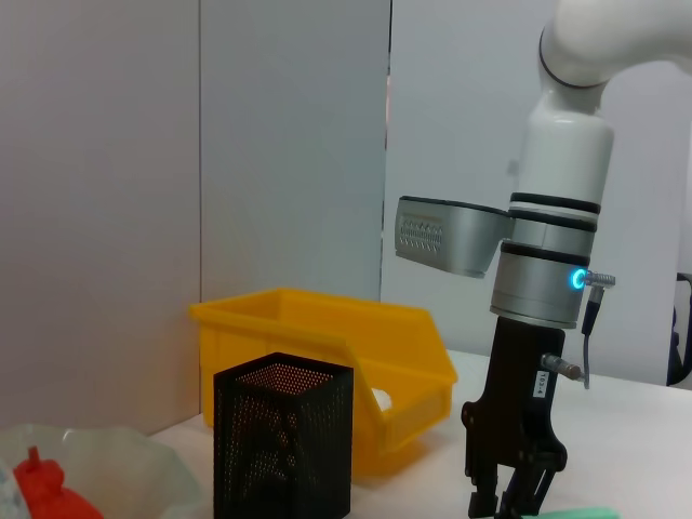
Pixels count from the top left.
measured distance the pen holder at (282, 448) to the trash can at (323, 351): 124 millimetres
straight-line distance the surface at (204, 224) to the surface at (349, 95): 326 millimetres
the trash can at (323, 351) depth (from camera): 537 millimetres
